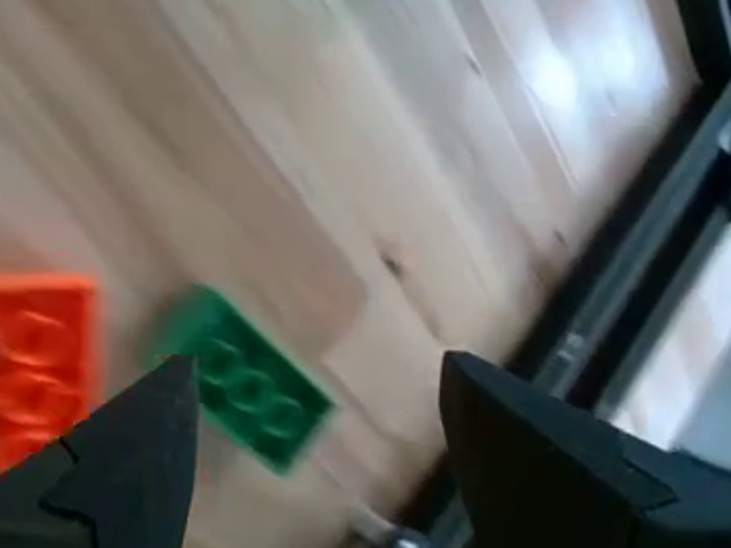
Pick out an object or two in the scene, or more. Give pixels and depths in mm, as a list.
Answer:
- green block (247, 381): 212 mm
- red block (25, 371): 161 mm

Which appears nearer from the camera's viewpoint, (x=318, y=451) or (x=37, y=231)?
(x=37, y=231)

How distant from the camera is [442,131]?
287 millimetres

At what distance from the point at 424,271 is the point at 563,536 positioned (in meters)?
0.22

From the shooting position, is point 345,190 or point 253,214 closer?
point 253,214

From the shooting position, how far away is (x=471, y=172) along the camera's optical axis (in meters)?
0.30

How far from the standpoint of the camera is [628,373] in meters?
0.40

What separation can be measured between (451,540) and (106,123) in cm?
22.5

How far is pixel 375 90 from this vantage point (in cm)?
25.8

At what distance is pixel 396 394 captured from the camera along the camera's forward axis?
29.5 cm

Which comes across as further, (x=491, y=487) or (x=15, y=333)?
(x=15, y=333)

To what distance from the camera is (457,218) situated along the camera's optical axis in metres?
0.30

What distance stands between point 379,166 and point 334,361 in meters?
0.08

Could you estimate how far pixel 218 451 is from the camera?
0.24m

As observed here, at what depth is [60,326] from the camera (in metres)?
0.16

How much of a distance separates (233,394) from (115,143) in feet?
0.28

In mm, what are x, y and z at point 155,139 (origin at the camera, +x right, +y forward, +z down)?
(-66, 200, -42)

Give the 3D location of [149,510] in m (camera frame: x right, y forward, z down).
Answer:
(-0.025, 0.075, 0.028)
